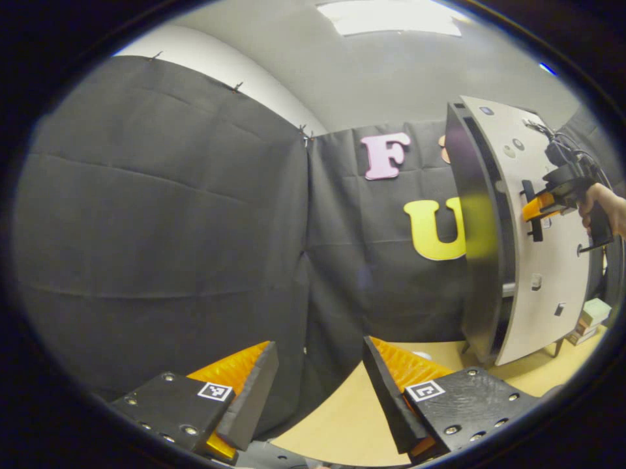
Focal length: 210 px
Prompt: Which has the larger depth value, point 353,249 or point 366,116? Reply in plain English.
Response: That's point 366,116.

Prompt: Compute the depth of point 193,104 in camera coordinates. Use cm. Reply in plain English.
Response: The camera is 64 centimetres from point 193,104.

Prompt: Relative to the camera, is point 280,287 farther off than point 285,157? Write 1 for yes and 0 for no.
Response: 0

